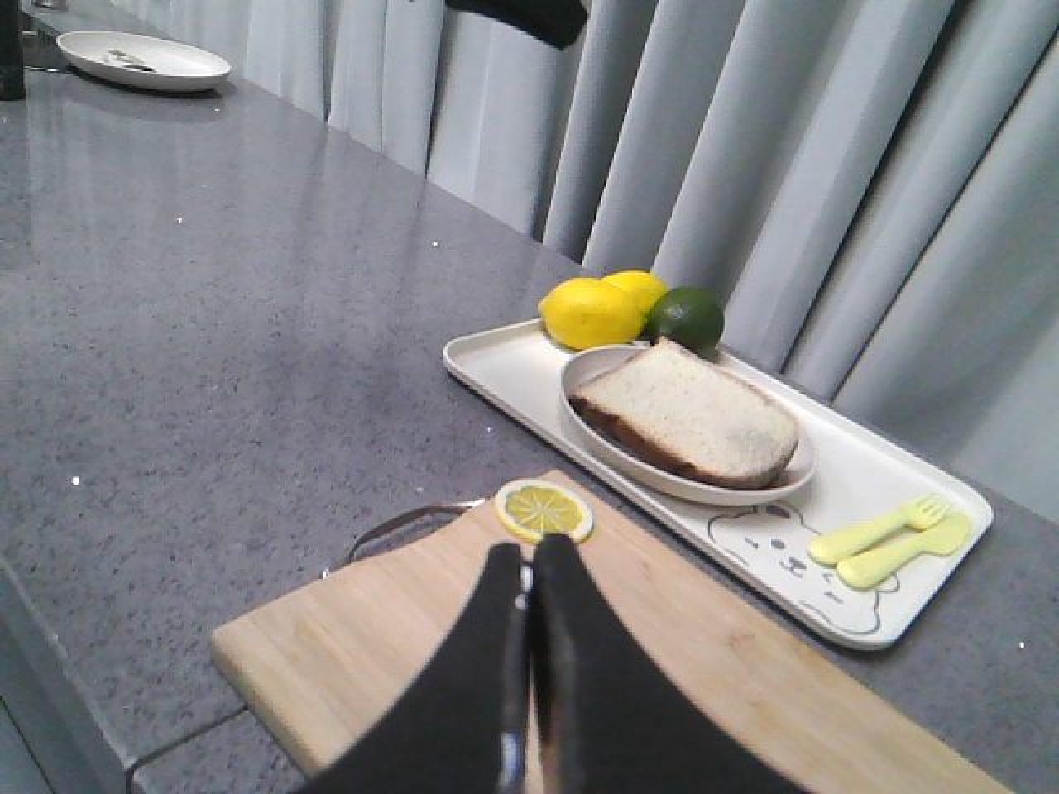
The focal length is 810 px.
true width of the bread: 138 mm
more distant of the round white dish seen at (x=111, y=57) / the bread: the round white dish
d(the round white dish seen at (x=111, y=57), the bread seen at (x=689, y=417)): 1086 mm
